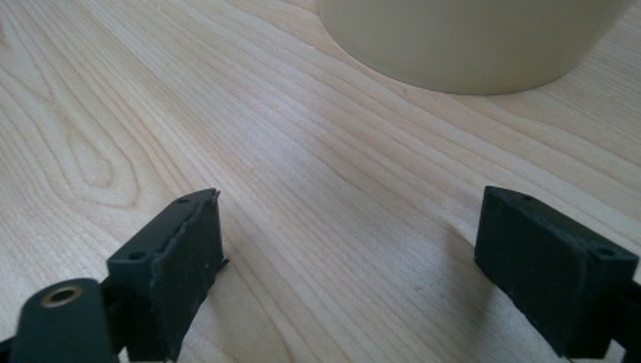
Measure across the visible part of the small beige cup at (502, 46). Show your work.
Physical size ≈ 9.5 cm
Edges: (342, 46), (591, 46)
Size in the image = 591 - 342 = 249 px
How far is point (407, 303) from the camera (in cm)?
9.3
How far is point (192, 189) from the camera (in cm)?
11.2
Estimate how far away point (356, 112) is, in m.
0.127
